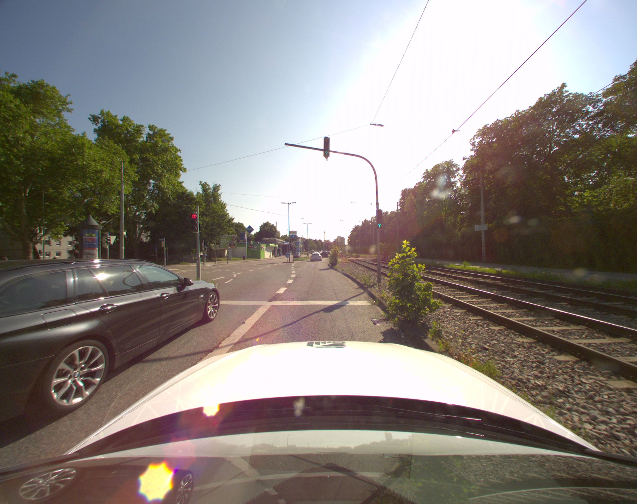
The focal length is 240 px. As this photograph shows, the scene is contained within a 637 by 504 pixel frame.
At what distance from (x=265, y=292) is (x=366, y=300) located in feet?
12.9

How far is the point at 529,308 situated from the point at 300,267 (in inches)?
749

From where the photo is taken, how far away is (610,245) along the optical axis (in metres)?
11.9

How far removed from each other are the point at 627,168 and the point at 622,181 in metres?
5.16

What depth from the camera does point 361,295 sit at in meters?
8.48

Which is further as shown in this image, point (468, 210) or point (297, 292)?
point (468, 210)

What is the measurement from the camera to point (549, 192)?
56.0ft

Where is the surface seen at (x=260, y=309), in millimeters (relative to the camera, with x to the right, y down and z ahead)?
(-1680, 1571, 6398)

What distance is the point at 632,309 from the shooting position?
5.16 meters

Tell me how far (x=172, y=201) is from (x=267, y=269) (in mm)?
33310

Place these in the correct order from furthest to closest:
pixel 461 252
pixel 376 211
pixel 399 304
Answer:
1. pixel 461 252
2. pixel 376 211
3. pixel 399 304

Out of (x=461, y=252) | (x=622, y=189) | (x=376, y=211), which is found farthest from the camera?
(x=461, y=252)

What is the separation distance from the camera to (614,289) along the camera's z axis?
24.2 ft

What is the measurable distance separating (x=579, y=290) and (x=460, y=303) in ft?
18.5

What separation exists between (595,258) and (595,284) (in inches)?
270

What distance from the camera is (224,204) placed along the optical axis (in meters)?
73.8

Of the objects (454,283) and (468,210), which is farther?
(468,210)

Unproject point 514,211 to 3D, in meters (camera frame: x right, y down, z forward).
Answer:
(17.48, -3.53, 21.69)

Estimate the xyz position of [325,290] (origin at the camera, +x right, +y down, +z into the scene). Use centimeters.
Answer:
(10, 156, 954)

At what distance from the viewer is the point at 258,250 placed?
60.5 m

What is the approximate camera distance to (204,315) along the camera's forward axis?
5091 mm

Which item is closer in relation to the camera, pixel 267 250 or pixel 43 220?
pixel 43 220

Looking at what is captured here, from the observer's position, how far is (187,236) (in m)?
45.6
